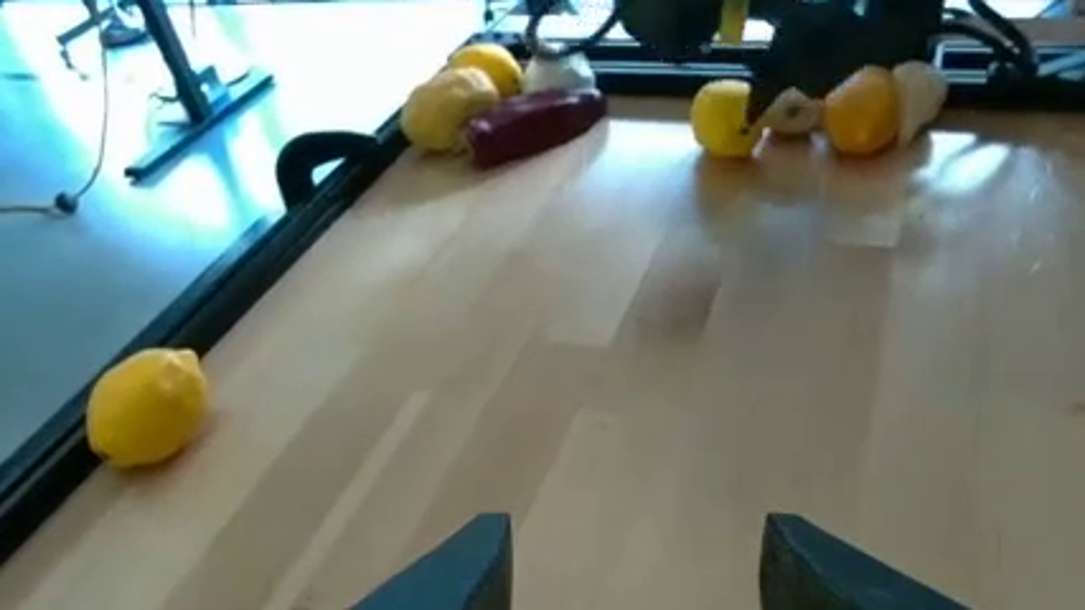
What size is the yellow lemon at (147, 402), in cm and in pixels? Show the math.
Actual size ≈ 6.0 cm
Edge pixels: (147, 349), (147, 463)
Size in the image = 463 - 349 = 114 px
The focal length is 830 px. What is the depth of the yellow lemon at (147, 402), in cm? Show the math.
Depth = focal length * actual size / size in the image = 830 * 6.0 / 114 = 43.7 cm
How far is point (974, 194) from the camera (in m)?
0.517
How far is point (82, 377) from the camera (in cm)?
191.1
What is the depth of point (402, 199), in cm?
60.7
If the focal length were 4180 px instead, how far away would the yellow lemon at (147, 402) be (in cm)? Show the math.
Depth = focal length * actual size / size in the image = 4180 * 6.0 / 114 = 220.0 cm
